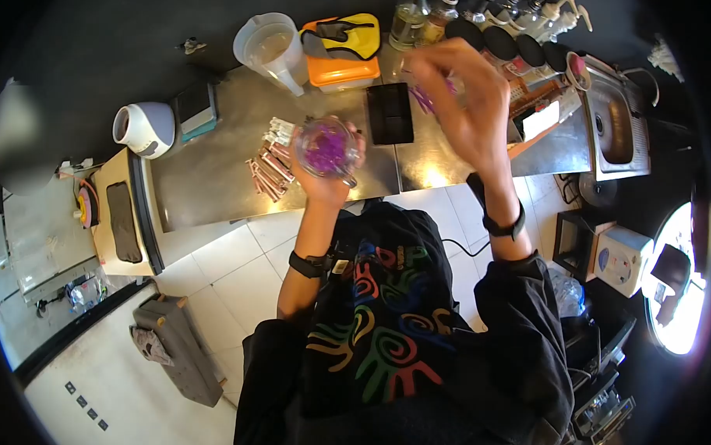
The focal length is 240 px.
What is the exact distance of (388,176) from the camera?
0.608 m

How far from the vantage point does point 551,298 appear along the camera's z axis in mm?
252

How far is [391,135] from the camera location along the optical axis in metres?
0.574

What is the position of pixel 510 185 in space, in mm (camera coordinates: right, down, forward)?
(163, -38, 212)

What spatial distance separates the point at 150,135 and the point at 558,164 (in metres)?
1.304

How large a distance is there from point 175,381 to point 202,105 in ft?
7.649

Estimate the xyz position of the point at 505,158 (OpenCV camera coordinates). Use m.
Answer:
(0.141, -0.059, 0.187)

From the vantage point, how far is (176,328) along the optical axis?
1.315 meters

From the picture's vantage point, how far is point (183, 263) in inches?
59.55

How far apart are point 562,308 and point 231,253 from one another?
2381mm

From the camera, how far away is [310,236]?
0.340m

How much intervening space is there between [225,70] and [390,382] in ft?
2.617

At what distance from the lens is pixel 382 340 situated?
0.794 feet

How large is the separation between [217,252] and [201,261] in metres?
0.208

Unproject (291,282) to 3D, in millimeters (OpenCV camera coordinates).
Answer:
(-103, 97, 366)

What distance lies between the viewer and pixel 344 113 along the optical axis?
0.571 meters

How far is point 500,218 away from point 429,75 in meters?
0.190

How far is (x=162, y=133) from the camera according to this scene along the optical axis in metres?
0.539
